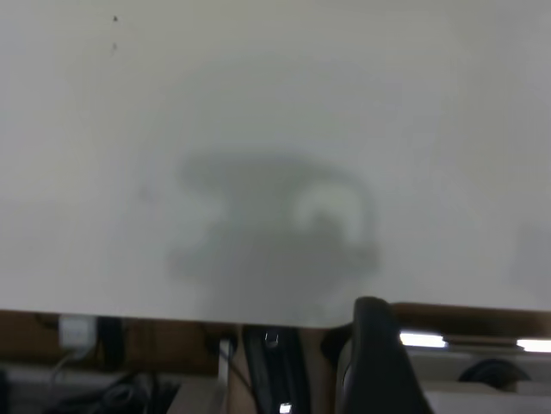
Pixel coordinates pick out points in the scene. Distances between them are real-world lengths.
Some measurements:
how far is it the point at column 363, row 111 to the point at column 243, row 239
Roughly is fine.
139 millimeters
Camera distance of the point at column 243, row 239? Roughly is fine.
422 millimeters
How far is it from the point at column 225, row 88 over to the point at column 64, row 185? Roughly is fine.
151 millimeters
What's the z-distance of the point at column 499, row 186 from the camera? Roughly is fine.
413 millimeters
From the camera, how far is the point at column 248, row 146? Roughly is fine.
418 millimeters
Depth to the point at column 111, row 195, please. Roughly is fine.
424 millimeters
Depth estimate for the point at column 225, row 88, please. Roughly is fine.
417 millimeters
